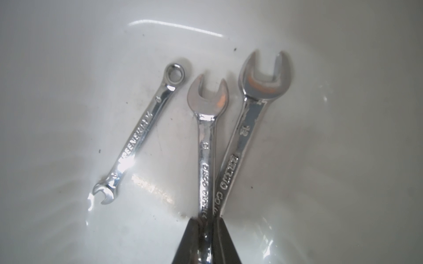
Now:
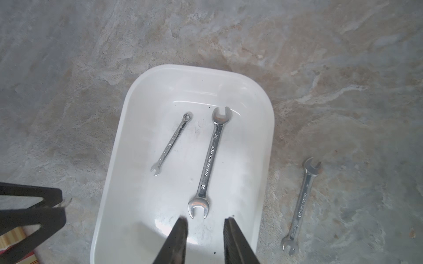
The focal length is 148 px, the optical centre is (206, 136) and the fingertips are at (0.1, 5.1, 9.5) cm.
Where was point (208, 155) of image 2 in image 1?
[220, 175]
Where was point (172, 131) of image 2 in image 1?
[137, 106]
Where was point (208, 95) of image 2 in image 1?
[234, 17]
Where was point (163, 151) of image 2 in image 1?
[120, 155]
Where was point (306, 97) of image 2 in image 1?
out of view
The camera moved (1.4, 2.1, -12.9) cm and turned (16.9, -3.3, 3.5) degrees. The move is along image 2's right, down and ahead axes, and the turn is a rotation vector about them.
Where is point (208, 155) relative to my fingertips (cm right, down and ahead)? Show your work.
Match in image 1: (220, 175)
Lens distortion: small
Without the rotation = (220, 175) rotated by (-16.9, 3.3, -3.5) degrees = (235, 226)
Shift in y = 226 - 155 = 71 px
Pixels from centre = 226 - 136 = 90 px
Depth = (focal length * move down - pixels from centre * move ahead) / shift = (148 * 2.1 - 90 * (-12.9)) / 71 = (310.8 - (-1161)) / 71 = 1471.8 / 71 = 20.7 cm
Right of the camera ≈ 0.3 cm
Down from the camera ≈ 2.5 cm
Offset = (right, down, depth) - fingertips = (0.3, 2.5, 20.7) - (0.1, 5.1, 9.5) = (0.2, -2.6, 11.2) cm
Would the fingertips close on that exact spot? no
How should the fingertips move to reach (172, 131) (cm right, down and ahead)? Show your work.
Match in image 1: (137, 106)
Lens distortion: small
Without the rotation = (137, 106) rotated by (-16.9, 3.3, -3.5) degrees = (148, 154)
Shift in x = 148 - 172 = -24 px
Pixels from centre = 148 - 206 = -58 px
Depth = (focal length * move right - pixels from centre * move ahead) / shift = (148 * 1.4 - (-58) * (-12.9)) / (-24) = (207.2 - 748.2) / (-24) = -541 / (-24) = 22.5 cm
Right of the camera = (x - centre x) * depth / focal length = (172 - 206) * 22.5 / 148 = -5.2 cm
Down from the camera = (y - centre y) * depth / focal length = (131 - 136) * 22.5 / 148 = -0.8 cm
Offset = (right, down, depth) - fingertips = (-5.2, -0.8, 22.5) - (0.1, 5.1, 9.5) = (-5.3, -5.9, 13.0) cm
Would the fingertips close on that exact spot? no
